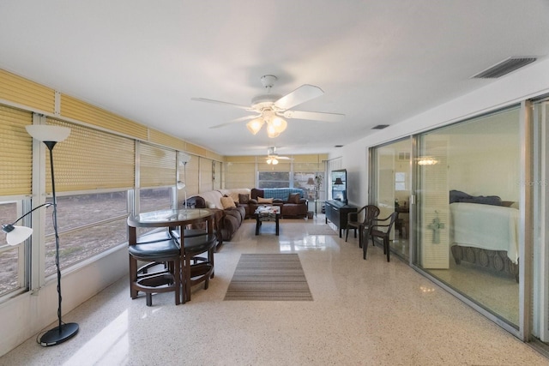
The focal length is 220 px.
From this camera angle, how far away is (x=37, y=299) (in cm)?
203

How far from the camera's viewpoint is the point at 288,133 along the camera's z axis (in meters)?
4.48

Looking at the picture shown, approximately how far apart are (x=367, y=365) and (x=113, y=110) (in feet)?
12.7

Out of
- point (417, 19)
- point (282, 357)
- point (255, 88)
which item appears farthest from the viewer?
point (255, 88)

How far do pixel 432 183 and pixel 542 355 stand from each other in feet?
6.42

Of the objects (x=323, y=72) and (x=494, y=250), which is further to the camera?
(x=494, y=250)

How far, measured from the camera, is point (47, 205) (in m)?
1.98

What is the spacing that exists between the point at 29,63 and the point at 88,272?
2.20 metres

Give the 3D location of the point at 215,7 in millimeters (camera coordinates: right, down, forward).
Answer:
(-309, -925, 1136)

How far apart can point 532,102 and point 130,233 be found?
428 cm

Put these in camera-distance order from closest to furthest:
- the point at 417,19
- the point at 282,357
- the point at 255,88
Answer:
the point at 417,19
the point at 282,357
the point at 255,88

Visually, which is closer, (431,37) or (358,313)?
(431,37)

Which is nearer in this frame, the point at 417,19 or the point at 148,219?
the point at 417,19

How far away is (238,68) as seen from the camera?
5.80 feet

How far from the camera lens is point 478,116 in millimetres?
2350

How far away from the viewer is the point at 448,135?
2.81 metres

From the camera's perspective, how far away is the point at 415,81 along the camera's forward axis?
2.06 metres

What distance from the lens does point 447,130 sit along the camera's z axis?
110 inches

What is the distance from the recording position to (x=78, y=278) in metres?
2.43

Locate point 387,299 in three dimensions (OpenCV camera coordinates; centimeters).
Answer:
(131, 136, 252)

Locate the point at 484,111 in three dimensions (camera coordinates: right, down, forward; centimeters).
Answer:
(216, -74, 222)

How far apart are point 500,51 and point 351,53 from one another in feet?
3.51

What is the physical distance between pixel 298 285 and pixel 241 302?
2.62 ft
